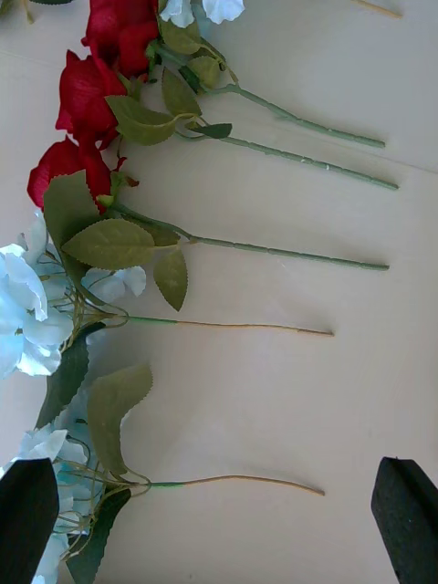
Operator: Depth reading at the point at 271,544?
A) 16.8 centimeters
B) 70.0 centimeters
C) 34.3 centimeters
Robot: C
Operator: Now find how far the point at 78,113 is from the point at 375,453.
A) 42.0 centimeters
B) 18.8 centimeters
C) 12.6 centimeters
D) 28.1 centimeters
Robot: A
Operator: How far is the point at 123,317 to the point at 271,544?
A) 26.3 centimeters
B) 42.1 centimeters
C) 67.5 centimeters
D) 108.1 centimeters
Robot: A
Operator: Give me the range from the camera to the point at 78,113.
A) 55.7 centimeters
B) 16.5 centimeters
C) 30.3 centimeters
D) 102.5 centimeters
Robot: C
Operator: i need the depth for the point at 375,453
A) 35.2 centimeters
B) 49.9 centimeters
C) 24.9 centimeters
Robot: A
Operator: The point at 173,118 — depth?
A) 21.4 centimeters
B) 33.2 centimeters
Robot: B
